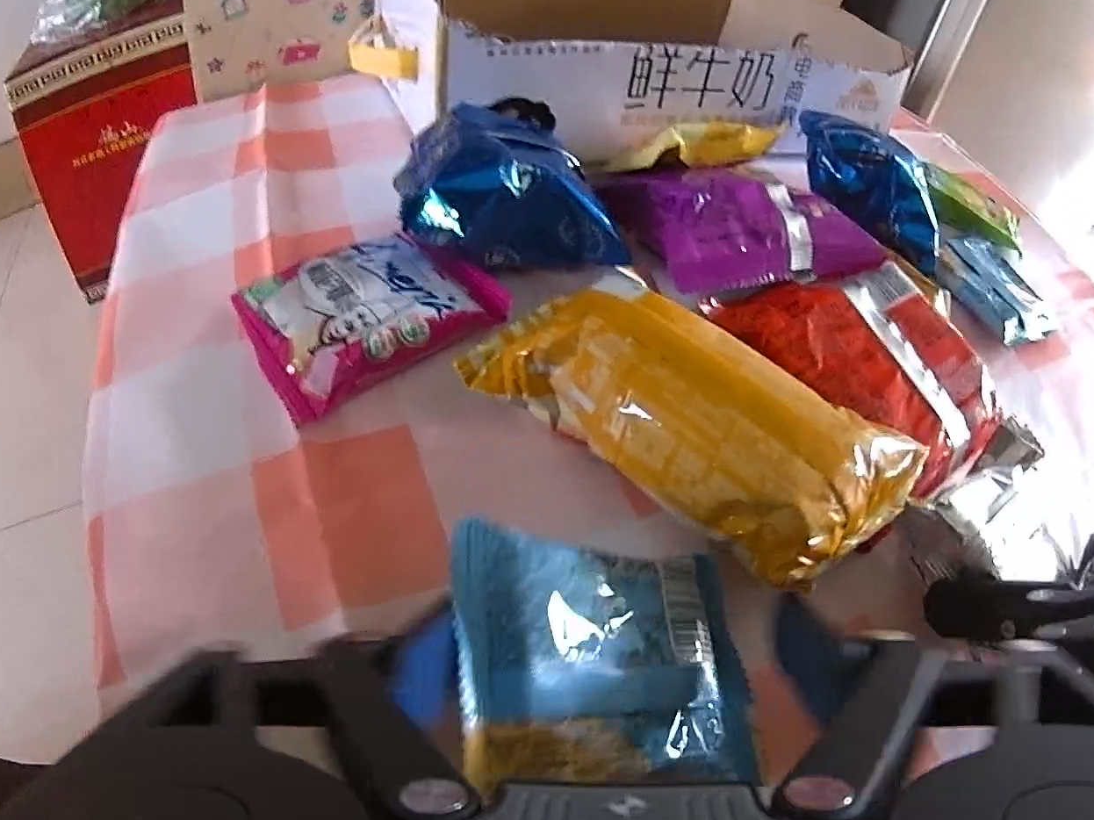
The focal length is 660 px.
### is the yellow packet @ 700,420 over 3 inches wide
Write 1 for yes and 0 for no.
0

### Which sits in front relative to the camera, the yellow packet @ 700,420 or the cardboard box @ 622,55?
Pretty sure it's the yellow packet.

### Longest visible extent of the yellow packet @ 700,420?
Around 4.6 inches long.

